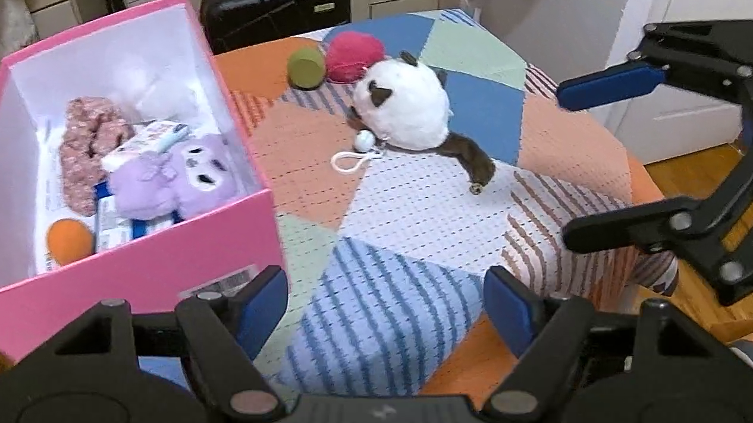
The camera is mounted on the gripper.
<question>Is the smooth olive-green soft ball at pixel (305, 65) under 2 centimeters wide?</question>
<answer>No.</answer>
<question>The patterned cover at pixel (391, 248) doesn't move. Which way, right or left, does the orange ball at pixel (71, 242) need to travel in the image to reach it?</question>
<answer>Right.</answer>
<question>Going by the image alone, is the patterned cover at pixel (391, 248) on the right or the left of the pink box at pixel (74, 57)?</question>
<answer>Right.</answer>
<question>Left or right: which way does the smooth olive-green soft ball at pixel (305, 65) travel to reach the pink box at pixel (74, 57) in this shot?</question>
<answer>Left.</answer>
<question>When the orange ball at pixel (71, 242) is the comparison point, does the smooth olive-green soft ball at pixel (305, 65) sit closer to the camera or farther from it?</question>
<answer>Farther.</answer>
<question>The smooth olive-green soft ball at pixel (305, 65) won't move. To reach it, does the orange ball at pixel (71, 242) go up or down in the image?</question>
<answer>Up.</answer>
